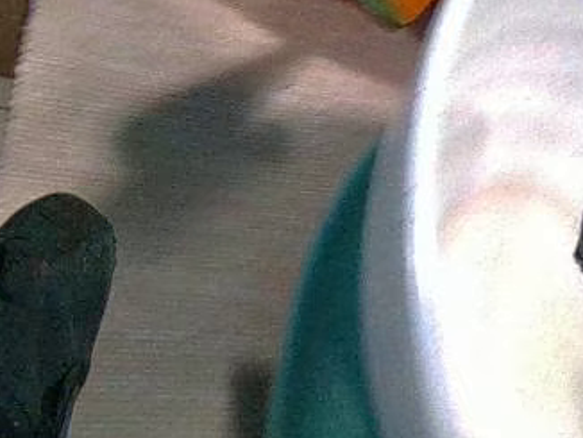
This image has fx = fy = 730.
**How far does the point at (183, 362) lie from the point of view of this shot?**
6.1 in

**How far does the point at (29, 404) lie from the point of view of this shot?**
2.9 in

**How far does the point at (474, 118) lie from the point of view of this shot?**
6.1 in

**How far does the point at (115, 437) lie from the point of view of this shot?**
5.7 in

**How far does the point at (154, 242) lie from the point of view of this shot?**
6.4 in

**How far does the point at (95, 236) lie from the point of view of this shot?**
3.7 in

